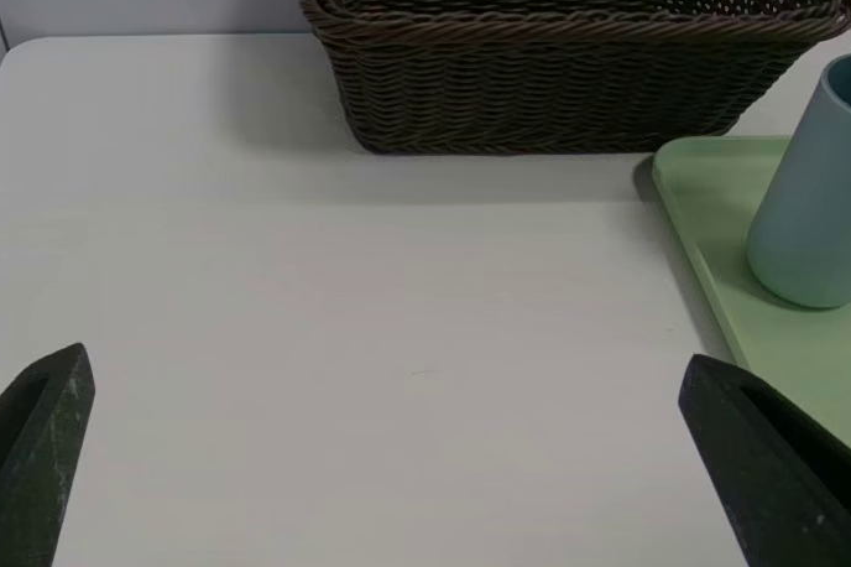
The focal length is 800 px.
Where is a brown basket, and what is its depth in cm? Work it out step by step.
Pixel: (508, 47)
Edges: (325, 48), (807, 48)
Size in pixels = 807 - 325 = 482 px
Real size: about 25.3 cm
Distance = focal length * real size / size in pixels = 800 * 25.3 / 482 = 42.0 cm
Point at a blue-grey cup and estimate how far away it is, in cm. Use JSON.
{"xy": [812, 264], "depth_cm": 38.2}
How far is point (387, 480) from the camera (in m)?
0.34
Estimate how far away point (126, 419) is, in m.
0.37
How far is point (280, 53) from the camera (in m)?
0.58
